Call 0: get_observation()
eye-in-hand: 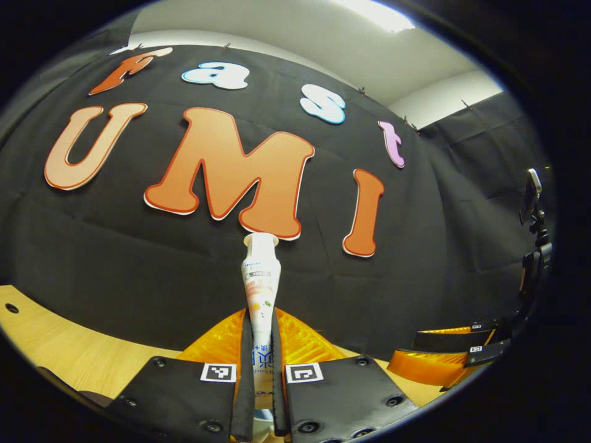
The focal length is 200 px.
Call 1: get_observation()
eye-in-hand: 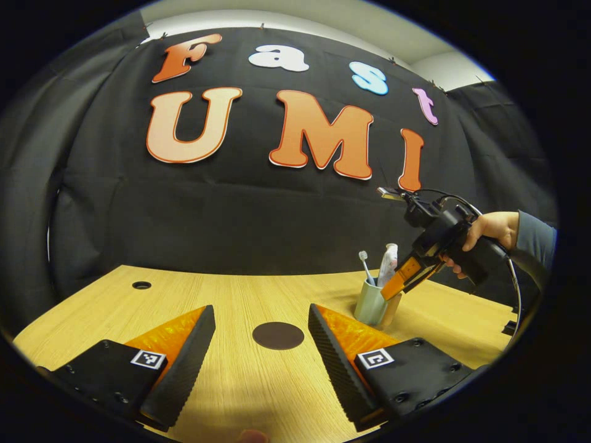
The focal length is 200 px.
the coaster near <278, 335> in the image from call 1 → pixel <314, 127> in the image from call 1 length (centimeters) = 67.6
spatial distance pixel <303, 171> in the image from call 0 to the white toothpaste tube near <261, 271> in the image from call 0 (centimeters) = 46.8
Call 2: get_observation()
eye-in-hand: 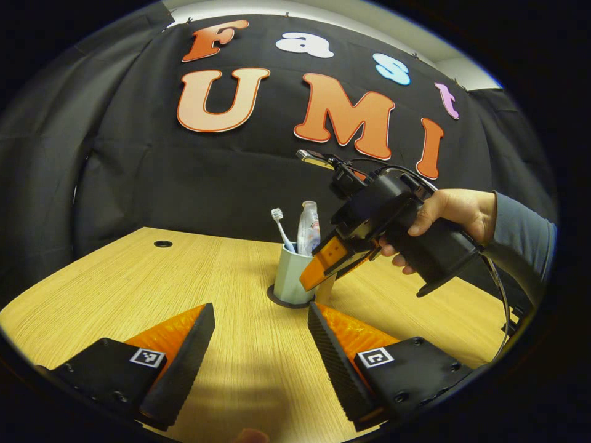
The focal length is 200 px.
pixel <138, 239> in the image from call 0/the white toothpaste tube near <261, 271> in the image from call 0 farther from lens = pixel <138, 239> in the image from call 0
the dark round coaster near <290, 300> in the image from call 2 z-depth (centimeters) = 32.5
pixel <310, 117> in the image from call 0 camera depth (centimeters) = 60.2
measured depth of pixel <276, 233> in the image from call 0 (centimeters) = 49.4
